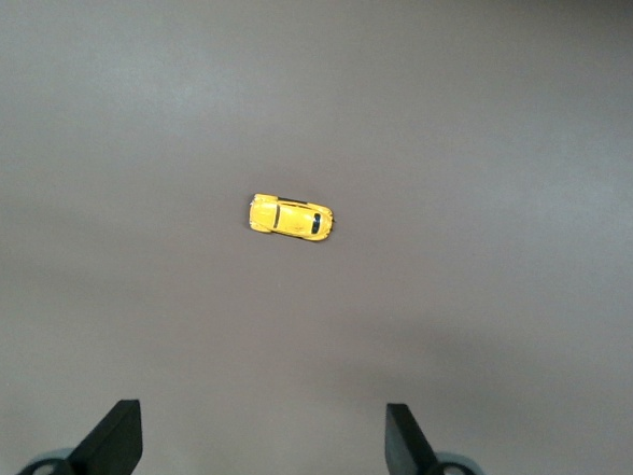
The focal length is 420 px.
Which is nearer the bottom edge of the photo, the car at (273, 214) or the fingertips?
The fingertips.
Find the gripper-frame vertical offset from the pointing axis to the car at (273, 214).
Up by 7.4 cm.
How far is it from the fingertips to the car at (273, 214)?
About 38.4 cm.
